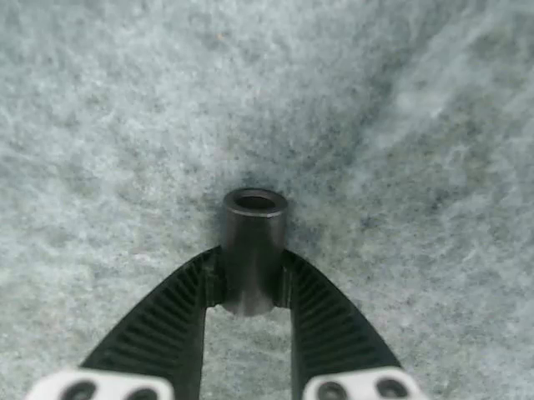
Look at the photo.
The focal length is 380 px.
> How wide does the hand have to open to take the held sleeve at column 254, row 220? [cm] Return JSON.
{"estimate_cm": 1.7}
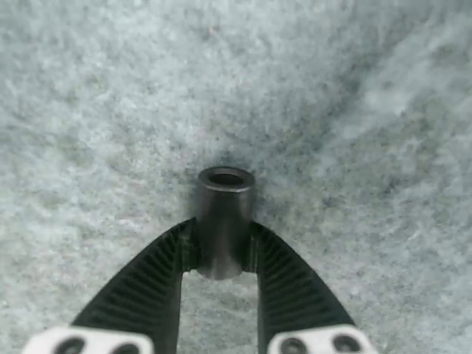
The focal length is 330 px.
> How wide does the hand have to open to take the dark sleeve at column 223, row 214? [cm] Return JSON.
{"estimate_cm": 1.7}
